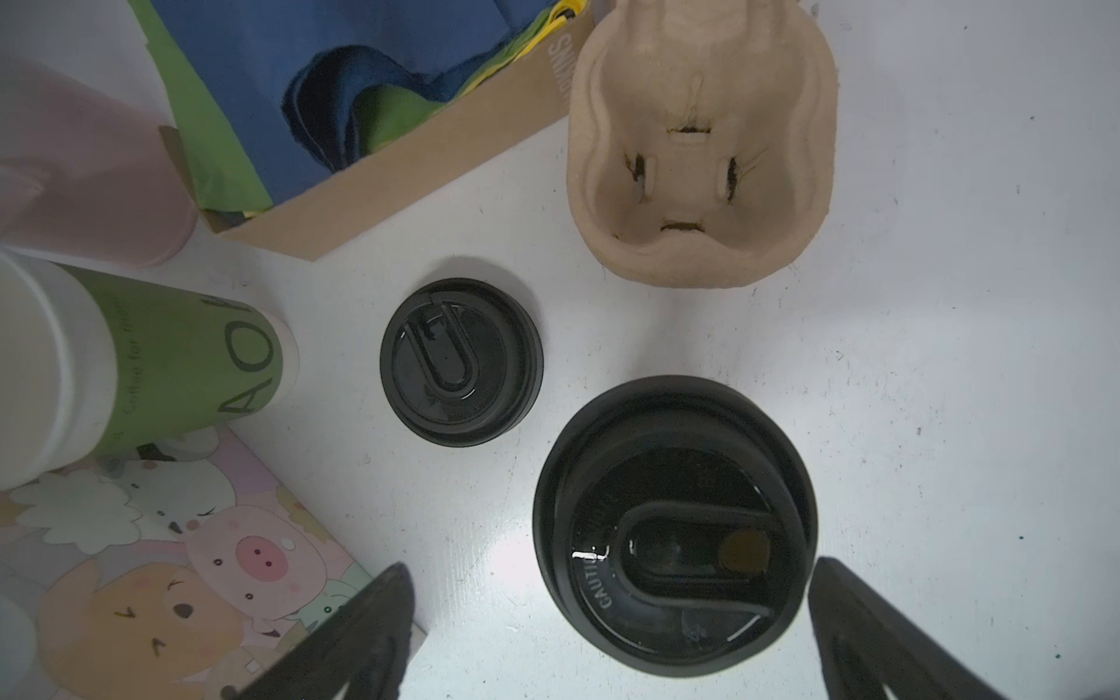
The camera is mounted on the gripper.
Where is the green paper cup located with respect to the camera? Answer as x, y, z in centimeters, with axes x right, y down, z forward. (-18.2, 0.1, 15.9)
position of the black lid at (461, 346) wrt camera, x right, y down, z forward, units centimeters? (-6.1, -0.7, 20.7)
